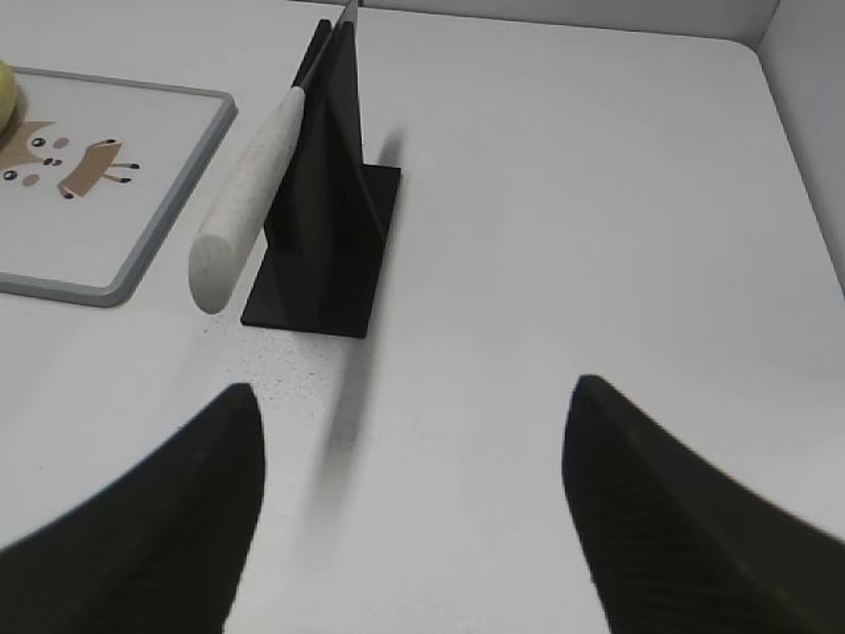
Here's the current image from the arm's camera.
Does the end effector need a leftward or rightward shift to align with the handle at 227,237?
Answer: Left.
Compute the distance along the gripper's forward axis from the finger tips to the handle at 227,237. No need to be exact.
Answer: Approx. 5 inches.
